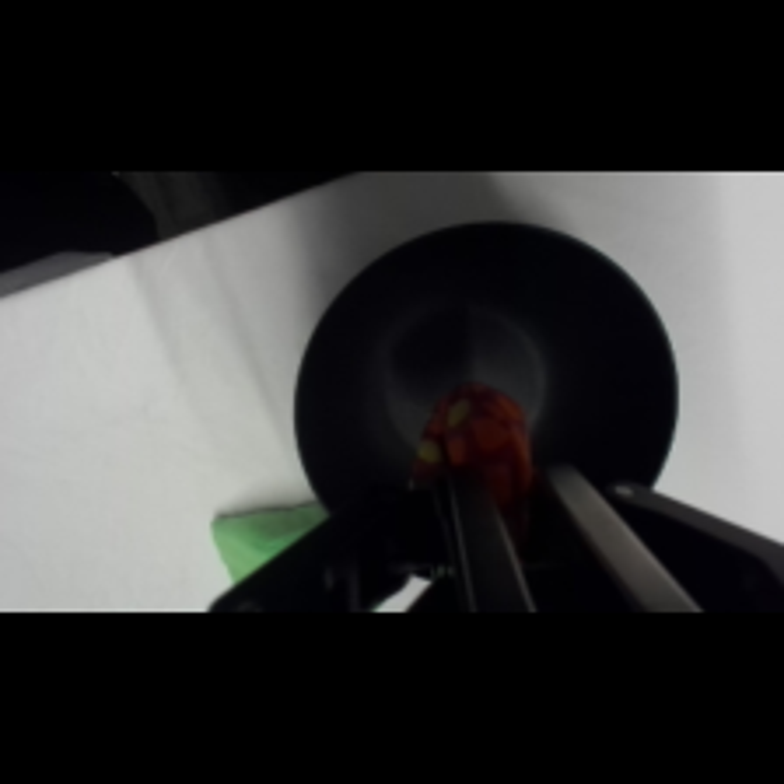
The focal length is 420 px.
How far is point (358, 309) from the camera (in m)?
0.21
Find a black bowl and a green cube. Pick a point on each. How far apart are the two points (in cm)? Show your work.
Black bowl: pixel (376, 376), depth ≈ 24.7 cm
Green cube: pixel (264, 533), depth ≈ 25.0 cm
Gap across the image ≈ 11.4 cm
Depth gap = 25.0 − 24.7 = 0.3 cm
Straight-line distance = √(gap across the image² + depth gap²) = √(11.4² + 0.3²) = 11.4 cm
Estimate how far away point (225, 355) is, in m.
0.25
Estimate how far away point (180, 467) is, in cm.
26.8
